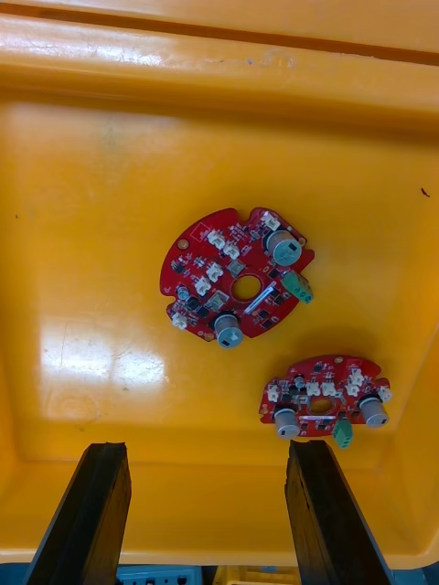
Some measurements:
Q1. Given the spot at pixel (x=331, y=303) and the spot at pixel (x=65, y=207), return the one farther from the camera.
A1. spot at pixel (x=331, y=303)

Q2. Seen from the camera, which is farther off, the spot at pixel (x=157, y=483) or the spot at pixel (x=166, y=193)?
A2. spot at pixel (x=157, y=483)

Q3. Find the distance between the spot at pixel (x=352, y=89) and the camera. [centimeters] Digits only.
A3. 12.9

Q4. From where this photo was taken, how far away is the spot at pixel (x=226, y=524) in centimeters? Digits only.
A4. 26.2

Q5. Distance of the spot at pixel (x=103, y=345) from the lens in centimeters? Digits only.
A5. 24.5

